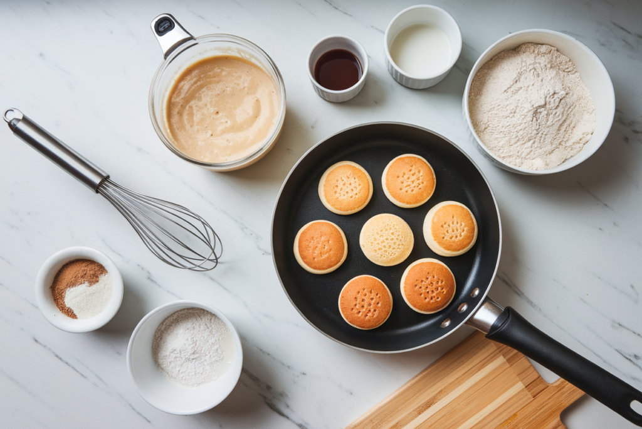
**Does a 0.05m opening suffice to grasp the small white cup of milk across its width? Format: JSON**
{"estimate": false}

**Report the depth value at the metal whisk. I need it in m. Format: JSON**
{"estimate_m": 0.495}

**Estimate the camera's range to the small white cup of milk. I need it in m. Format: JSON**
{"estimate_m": 0.478}

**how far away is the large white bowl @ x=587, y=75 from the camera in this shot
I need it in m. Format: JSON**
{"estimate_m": 0.459}

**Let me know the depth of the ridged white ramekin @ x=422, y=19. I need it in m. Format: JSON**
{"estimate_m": 0.472}

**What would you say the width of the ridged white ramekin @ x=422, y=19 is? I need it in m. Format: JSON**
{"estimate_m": 0.089}

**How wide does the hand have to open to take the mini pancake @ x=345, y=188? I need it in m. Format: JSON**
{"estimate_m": 0.059}

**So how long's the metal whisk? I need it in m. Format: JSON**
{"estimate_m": 0.287}

